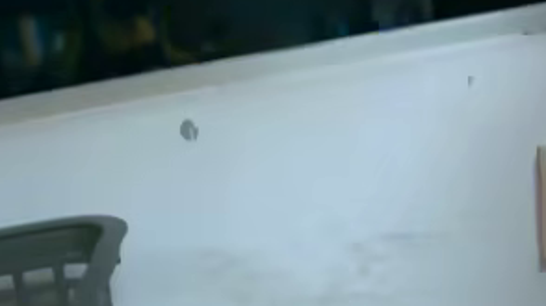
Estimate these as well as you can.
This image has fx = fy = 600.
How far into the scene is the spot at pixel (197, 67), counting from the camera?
61.1cm
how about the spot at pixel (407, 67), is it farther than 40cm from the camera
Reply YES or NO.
YES
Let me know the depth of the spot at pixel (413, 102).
60.4cm
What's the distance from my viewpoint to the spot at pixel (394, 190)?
61.7cm
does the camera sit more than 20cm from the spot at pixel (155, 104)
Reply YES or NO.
YES
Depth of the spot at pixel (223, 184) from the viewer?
60.0cm
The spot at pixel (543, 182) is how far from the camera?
61.8cm
